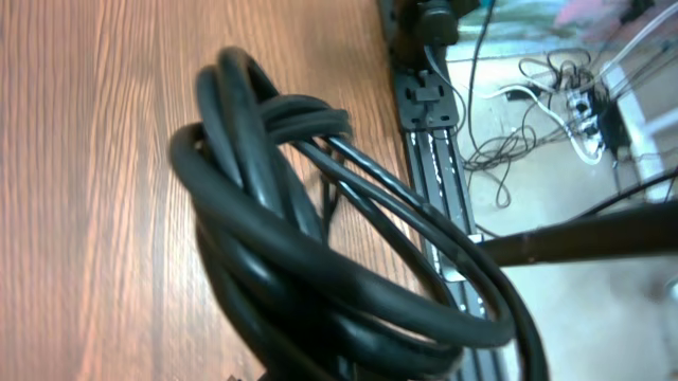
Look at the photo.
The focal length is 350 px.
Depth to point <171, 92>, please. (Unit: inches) 16.6 inches
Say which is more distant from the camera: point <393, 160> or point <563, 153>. point <563, 153>
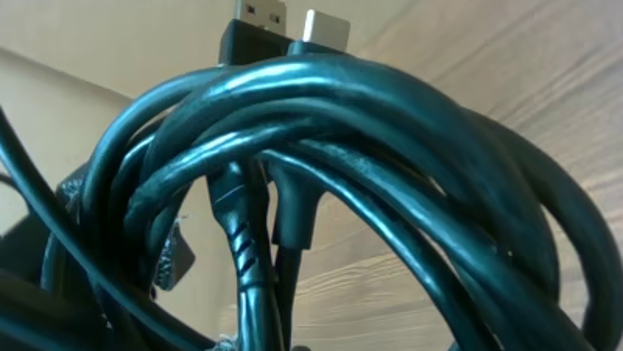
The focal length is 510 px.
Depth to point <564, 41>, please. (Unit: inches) 19.8 inches
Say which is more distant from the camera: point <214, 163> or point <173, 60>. point <173, 60>
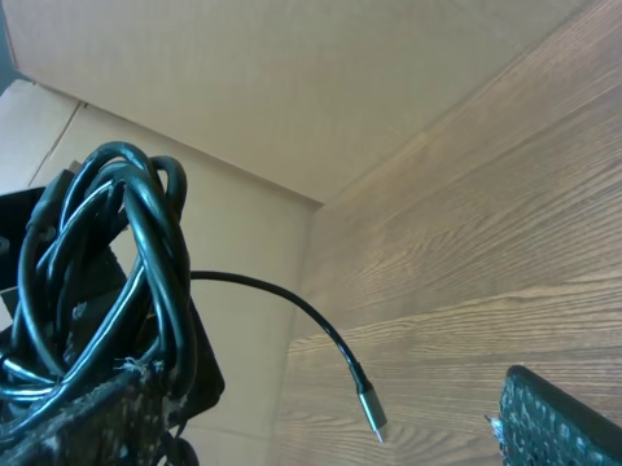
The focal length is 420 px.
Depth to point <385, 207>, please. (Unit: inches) 33.3 inches
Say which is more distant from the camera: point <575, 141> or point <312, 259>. point <312, 259>
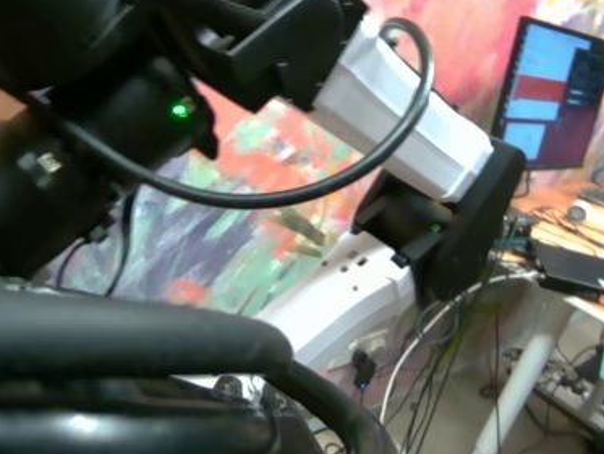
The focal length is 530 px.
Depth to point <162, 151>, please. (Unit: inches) 8.7 inches
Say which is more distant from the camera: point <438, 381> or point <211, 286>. point <438, 381>
